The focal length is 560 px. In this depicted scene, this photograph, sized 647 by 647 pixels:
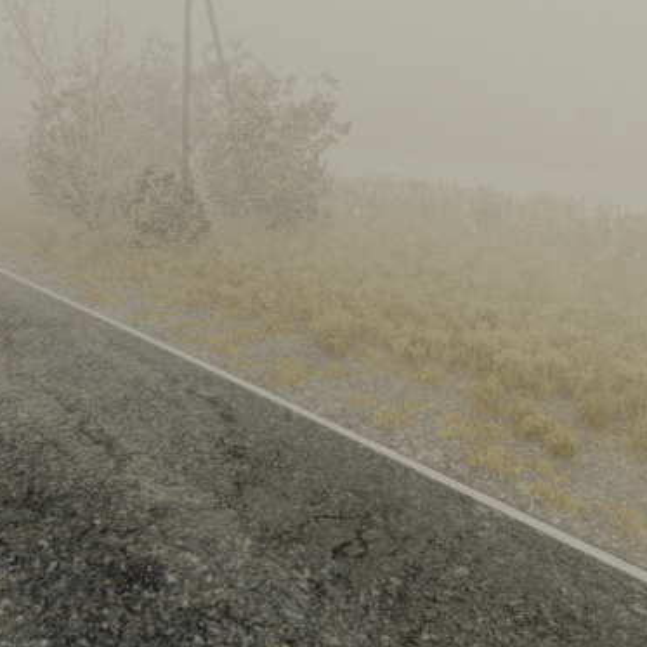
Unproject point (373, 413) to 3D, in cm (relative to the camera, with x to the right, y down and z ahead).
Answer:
(76, 129, 873)

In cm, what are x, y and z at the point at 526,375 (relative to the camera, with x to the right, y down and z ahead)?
(335, 79, 946)

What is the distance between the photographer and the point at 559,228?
18744 mm

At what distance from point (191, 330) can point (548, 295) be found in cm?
855

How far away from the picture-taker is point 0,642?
198 inches

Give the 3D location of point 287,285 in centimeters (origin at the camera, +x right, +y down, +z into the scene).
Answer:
(-97, -109, 1471)

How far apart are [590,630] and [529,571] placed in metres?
0.70

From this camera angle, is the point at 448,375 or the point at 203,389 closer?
the point at 203,389

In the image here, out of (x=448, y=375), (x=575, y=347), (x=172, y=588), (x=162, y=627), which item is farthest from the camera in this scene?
(x=575, y=347)

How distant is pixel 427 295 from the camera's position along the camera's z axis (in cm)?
1351

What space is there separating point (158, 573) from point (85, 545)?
34.7 inches

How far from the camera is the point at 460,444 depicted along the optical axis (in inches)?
322

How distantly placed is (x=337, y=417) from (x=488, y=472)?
2279 mm

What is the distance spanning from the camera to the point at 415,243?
59.3 feet

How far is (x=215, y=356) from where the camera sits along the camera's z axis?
10.6 meters

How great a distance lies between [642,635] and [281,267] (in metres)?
12.3

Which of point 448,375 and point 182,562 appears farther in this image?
point 448,375

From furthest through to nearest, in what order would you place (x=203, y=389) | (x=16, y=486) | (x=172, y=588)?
(x=203, y=389), (x=16, y=486), (x=172, y=588)

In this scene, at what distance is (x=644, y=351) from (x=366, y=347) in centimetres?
544

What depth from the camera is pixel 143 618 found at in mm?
5234

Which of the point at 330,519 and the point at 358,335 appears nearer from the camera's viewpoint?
the point at 330,519
